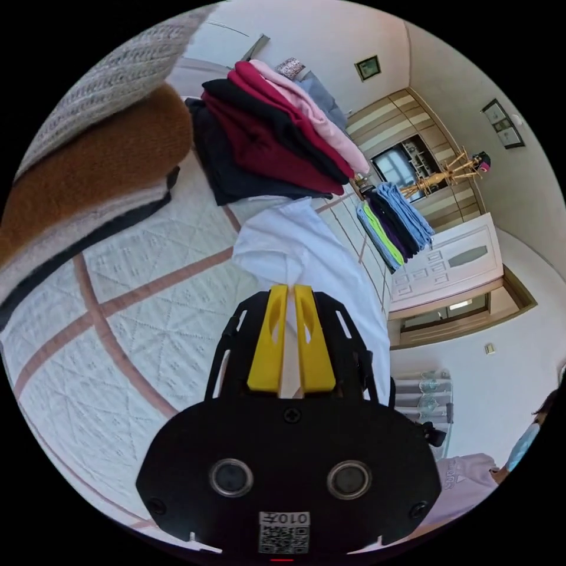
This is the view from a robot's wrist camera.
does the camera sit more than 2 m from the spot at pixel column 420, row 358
no

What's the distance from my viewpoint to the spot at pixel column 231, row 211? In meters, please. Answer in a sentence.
It's about 0.204 m away.

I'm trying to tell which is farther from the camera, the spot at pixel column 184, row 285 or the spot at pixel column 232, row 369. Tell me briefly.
The spot at pixel column 184, row 285.

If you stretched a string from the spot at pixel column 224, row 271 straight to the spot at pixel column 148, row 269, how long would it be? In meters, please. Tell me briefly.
Around 0.080 m.

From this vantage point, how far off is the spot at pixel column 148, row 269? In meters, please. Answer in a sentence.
I'd estimate 0.120 m.

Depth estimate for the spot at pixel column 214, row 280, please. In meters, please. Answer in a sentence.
I'd say 0.163 m.

